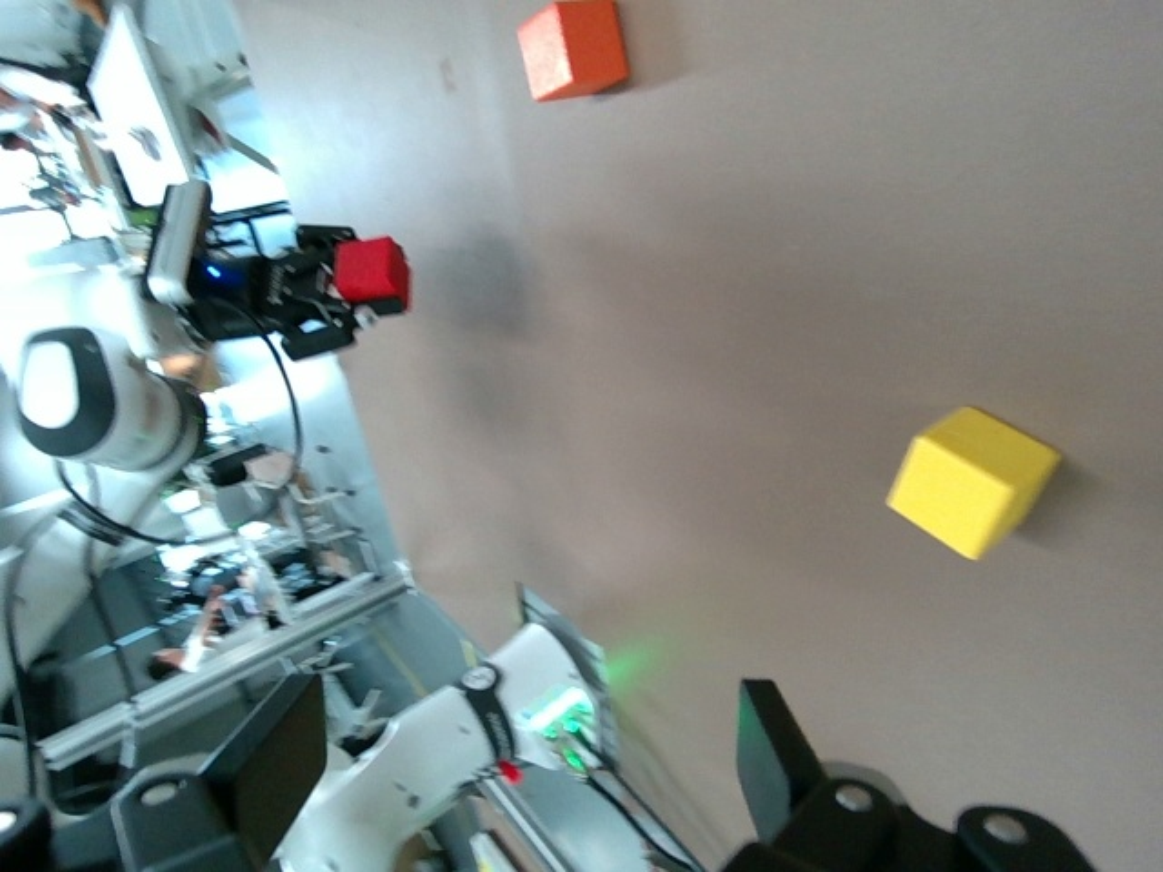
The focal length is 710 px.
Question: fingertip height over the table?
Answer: The drop is 29.5 cm.

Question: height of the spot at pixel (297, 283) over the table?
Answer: It's 20.3 cm up.

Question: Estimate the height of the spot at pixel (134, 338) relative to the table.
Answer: It's 32.2 cm up.

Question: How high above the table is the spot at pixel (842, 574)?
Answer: Its height is 0.0 cm.

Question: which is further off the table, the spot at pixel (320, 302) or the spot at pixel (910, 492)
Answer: The spot at pixel (320, 302) is higher.

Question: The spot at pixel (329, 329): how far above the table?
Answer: Its height is 19.2 cm.

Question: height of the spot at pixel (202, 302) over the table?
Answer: Its height is 27.2 cm.

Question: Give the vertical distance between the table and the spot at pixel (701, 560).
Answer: It's 0.0 cm up.

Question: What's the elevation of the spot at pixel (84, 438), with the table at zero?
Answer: It's 38.3 cm up.

